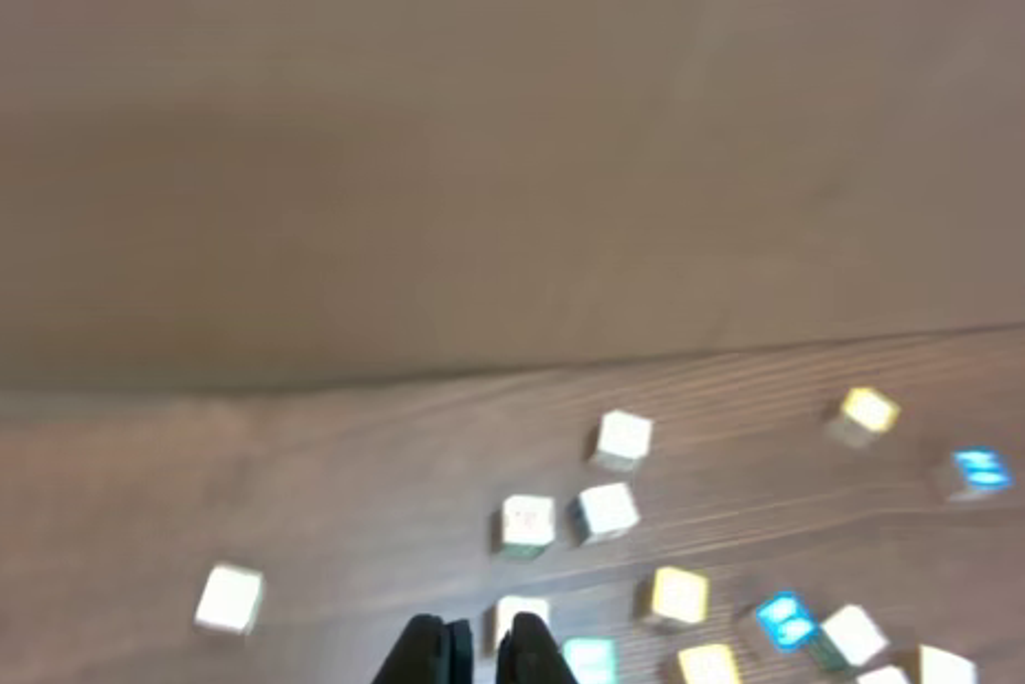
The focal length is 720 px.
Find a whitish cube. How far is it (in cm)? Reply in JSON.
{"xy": [611, 517], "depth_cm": 48.2}
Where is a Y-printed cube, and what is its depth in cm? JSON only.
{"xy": [228, 605], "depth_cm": 42.1}
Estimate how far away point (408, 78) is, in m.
0.331
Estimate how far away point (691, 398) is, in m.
0.578
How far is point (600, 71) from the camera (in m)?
0.340
